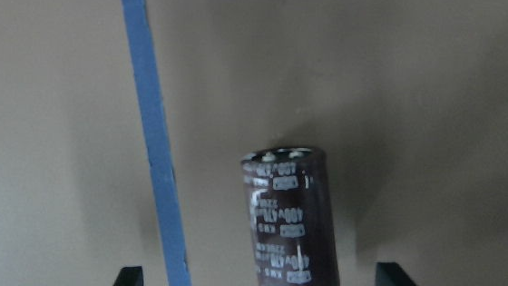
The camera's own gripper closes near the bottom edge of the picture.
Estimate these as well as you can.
Tell me whether the capacitor near x=285, y=178 is above or below the gripper axis in the wrist view, and how far. Report lengths in cm.
=> up: 4.3 cm
How far across, left or right, is the capacitor near x=285, y=178 from the jaws in cm?
=> right: 0.8 cm
What is the distance between the camera and the capacitor near x=285, y=178 in cm?
=> 13.7 cm
